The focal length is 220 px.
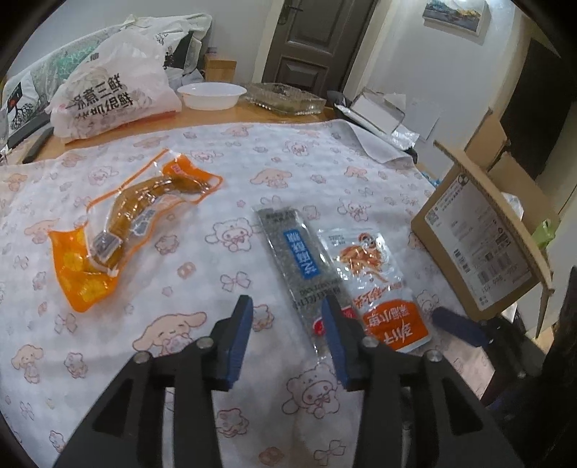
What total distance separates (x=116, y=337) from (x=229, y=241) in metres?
0.11

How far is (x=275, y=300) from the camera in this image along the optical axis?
148 millimetres

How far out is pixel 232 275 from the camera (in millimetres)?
152

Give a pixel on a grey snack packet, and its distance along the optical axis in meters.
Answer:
(299, 259), 0.173 meters

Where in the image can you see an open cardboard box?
(480,245)

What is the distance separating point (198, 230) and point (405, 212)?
256 mm

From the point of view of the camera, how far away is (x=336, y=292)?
0.16 metres

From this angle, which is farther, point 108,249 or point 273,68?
point 273,68

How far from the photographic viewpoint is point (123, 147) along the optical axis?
218mm

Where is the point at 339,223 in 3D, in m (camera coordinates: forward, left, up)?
(0.216, -0.052, 0.021)

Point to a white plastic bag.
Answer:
[112,94]

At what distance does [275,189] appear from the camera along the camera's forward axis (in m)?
0.23

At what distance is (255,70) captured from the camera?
4.204 feet

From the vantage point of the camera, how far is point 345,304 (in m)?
0.15

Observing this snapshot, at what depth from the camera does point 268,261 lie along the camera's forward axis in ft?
0.55

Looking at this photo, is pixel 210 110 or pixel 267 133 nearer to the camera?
pixel 267 133

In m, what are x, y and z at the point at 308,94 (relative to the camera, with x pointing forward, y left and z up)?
(0.451, -0.051, 0.368)

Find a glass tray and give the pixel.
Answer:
[285, 99]

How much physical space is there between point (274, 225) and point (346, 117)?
34.0 cm

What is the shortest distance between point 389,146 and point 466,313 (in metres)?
0.32

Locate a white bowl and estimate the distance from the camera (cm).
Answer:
(211, 95), 31.4 cm

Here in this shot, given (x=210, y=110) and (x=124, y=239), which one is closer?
(x=124, y=239)
